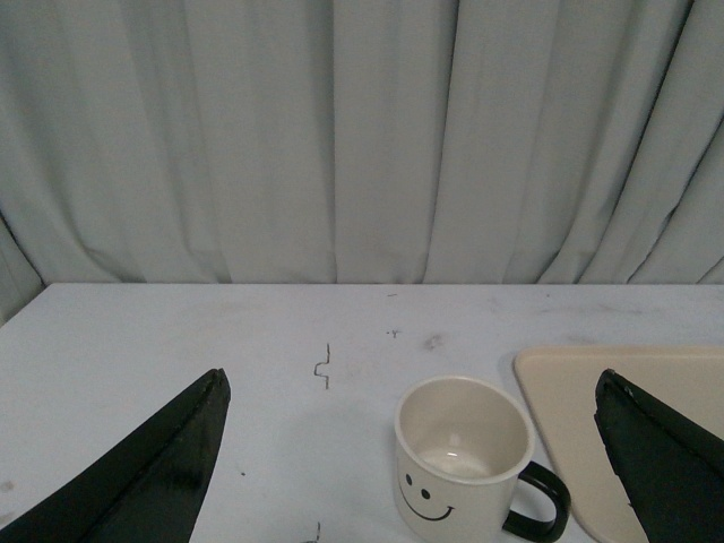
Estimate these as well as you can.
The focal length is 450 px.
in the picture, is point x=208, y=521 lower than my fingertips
Yes.
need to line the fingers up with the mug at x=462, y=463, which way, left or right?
Right.
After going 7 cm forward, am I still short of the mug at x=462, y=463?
Yes.
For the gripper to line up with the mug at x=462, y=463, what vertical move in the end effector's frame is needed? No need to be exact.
Down: 26 cm.
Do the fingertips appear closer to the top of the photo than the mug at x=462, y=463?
Yes.
